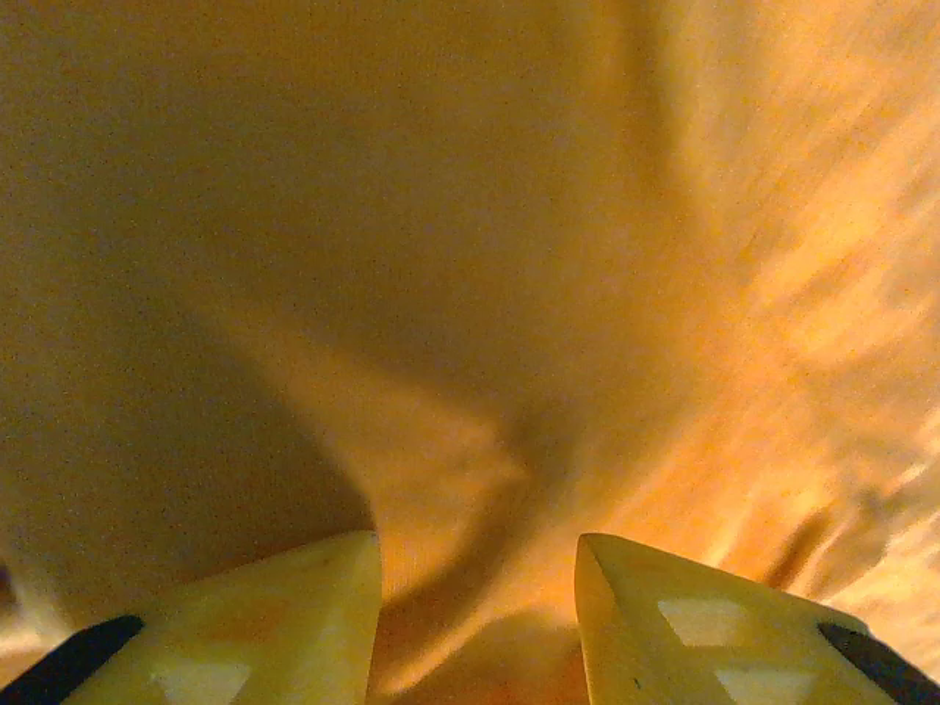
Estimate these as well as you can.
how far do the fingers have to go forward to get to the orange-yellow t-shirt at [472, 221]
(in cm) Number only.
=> 1.1
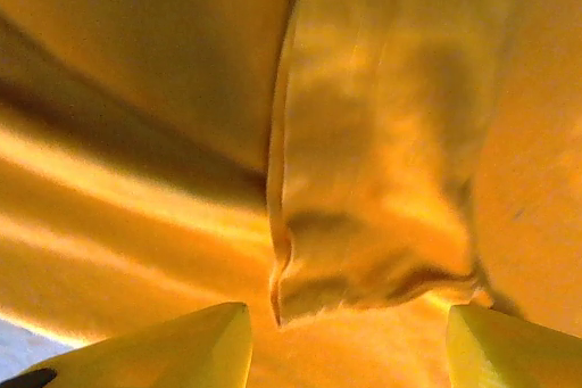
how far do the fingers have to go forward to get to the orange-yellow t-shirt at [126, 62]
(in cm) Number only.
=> 2.1
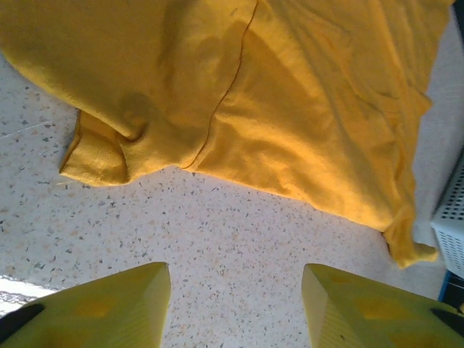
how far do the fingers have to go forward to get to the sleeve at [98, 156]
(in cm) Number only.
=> 9.6
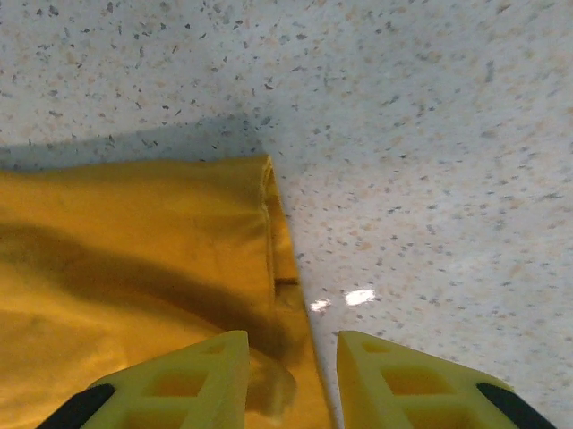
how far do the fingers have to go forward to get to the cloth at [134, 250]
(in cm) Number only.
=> 4.8
